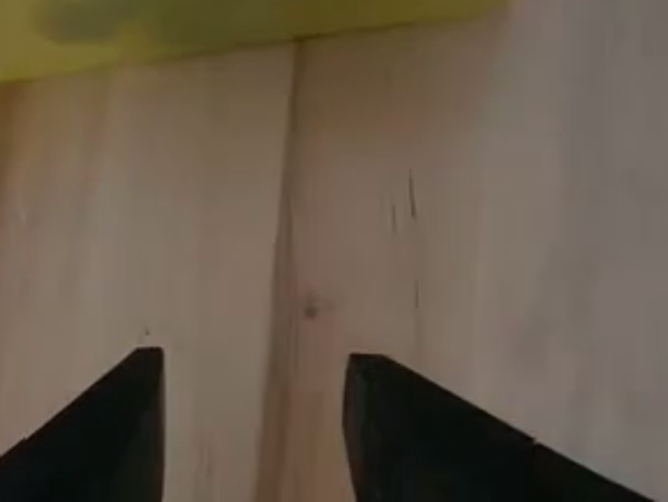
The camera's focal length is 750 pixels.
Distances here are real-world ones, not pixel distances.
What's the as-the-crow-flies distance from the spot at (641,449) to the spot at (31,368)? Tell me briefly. approx 135 mm
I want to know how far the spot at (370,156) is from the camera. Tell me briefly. 183 mm, roughly.
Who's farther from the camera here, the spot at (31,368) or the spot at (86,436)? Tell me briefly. The spot at (31,368), it's more distant.
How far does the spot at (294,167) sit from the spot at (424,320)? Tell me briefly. Best guess: 47 mm.
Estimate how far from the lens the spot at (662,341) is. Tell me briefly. About 175 mm from the camera.
